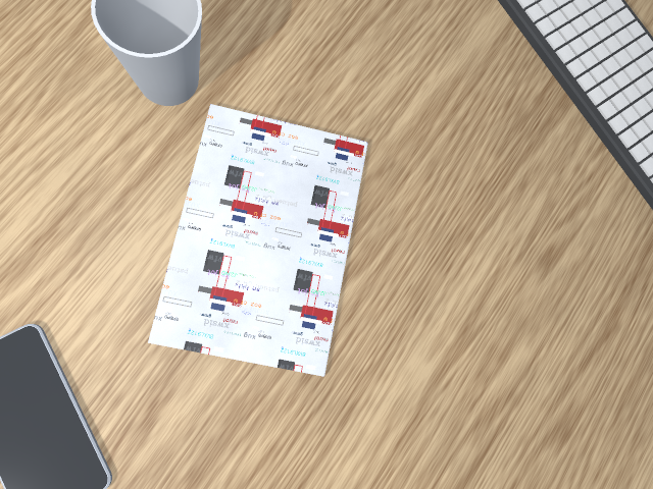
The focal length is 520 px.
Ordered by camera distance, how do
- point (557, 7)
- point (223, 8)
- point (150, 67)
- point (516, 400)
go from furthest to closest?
point (557, 7), point (223, 8), point (516, 400), point (150, 67)

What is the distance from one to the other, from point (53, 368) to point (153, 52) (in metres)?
0.307

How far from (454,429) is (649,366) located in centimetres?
21.9

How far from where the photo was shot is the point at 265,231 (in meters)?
0.487

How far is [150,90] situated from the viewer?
46.7 cm

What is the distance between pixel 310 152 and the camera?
0.508m

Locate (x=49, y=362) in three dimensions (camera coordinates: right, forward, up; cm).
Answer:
(-23.5, 43.9, -10.0)

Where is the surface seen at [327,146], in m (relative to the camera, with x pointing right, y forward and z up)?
(0.001, 0.512, 0.098)

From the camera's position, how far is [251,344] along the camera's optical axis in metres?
0.465

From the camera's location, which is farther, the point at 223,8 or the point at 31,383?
the point at 223,8

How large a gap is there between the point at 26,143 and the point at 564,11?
577mm

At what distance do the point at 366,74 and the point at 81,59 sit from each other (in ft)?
0.931

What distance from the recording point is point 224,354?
0.460 meters

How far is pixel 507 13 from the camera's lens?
1.907 feet

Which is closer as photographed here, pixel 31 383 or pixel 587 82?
pixel 31 383

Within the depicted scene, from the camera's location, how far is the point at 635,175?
1.823 feet

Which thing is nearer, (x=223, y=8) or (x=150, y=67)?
(x=150, y=67)

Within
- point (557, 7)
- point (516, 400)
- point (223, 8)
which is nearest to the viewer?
point (516, 400)

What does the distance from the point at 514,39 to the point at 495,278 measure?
274 millimetres

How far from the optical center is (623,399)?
0.517 meters

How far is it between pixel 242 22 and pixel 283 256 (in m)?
0.250

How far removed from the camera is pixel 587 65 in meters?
0.566

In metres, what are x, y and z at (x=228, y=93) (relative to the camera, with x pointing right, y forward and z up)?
(-0.099, 0.517, 0.152)
